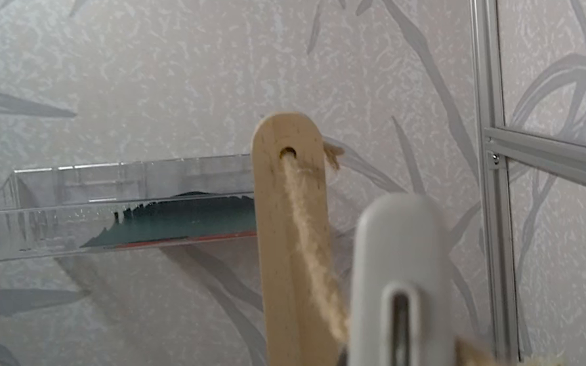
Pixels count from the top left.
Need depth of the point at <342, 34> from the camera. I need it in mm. 621 mm
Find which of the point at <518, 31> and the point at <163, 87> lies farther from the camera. The point at <163, 87>
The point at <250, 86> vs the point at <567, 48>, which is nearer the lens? The point at <567, 48>
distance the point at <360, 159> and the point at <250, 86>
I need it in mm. 185 mm
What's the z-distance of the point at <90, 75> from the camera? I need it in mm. 647 mm
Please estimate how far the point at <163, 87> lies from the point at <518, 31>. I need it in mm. 487 mm
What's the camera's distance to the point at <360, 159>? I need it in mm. 654 mm
